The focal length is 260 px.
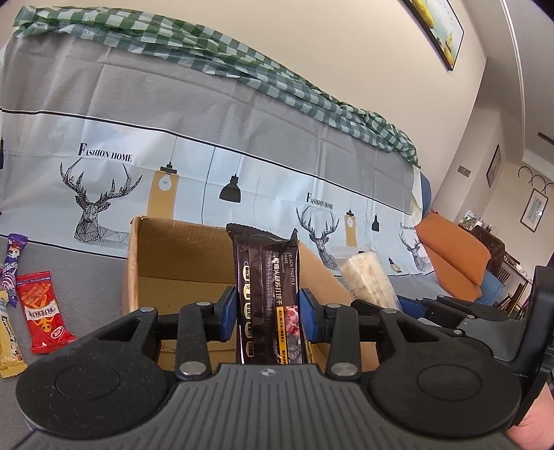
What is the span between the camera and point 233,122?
1.930ft

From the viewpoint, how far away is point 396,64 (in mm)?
928

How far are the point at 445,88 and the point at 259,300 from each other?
183.4 centimetres

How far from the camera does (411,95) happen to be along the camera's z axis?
106.7 centimetres

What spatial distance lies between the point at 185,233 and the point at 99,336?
282 millimetres

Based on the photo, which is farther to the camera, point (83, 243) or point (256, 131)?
point (256, 131)

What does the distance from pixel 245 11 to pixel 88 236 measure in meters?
0.76

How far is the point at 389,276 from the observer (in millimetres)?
847

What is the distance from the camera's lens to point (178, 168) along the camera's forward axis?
1.793 ft

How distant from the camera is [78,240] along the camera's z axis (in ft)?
1.22

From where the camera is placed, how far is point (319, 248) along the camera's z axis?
761 mm

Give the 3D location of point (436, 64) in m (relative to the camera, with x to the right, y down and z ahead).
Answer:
(0.990, -0.996, 1.045)

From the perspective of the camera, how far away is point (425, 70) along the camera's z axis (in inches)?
40.51

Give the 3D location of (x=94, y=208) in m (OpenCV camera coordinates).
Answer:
(-0.363, -0.048, 0.442)

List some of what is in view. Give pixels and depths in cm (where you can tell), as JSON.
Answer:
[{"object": "dark biscuit packet", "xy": [268, 297], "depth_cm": 14.2}, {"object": "purple bar", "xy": [13, 267]}, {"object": "cardboard box", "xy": [194, 269], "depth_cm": 38.6}, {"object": "yellow bar", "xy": [9, 339]}, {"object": "red snack packet", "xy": [41, 307]}]

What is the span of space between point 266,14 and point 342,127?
18.48 inches

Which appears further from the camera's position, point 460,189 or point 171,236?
point 460,189

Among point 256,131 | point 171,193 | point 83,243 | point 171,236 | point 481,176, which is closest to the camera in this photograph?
point 171,236
